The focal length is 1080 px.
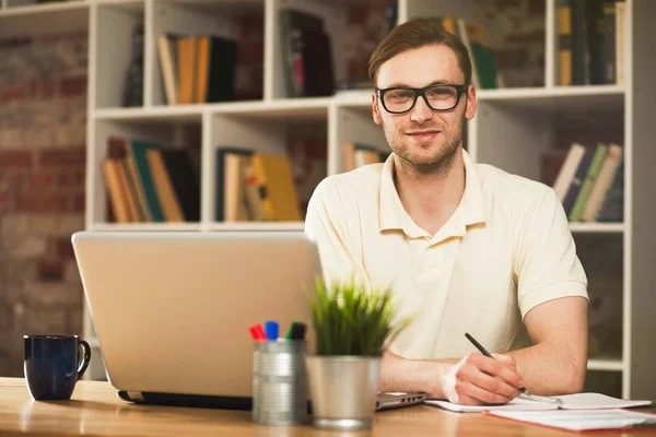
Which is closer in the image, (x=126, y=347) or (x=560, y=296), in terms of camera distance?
(x=126, y=347)

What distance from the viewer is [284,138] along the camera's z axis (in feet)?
13.2

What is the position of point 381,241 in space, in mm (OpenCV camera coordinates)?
(116, 52, 2369)

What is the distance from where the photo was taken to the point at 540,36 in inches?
143

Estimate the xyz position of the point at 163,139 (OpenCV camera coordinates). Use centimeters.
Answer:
(-63, -30, 412)

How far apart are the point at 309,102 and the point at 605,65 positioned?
949 mm

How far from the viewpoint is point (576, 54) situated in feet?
10.7

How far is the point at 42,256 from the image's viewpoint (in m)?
4.45

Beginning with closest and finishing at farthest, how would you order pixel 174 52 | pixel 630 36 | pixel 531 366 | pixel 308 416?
pixel 308 416
pixel 531 366
pixel 630 36
pixel 174 52

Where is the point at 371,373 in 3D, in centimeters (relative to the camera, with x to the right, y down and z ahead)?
(6, 21, 146)

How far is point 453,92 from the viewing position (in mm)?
2381

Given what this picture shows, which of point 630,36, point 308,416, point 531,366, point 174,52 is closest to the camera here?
point 308,416

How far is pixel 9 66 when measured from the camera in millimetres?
4559

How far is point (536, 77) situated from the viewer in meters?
3.62

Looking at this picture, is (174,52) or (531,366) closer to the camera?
(531,366)

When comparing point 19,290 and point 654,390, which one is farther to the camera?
point 19,290

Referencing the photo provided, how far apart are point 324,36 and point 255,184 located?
0.56m

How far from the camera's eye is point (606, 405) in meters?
1.75

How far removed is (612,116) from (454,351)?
1.43 metres

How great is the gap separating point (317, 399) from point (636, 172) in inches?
76.3

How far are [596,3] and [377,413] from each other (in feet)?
6.55

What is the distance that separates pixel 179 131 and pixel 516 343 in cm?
208

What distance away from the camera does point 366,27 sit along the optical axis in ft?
12.8
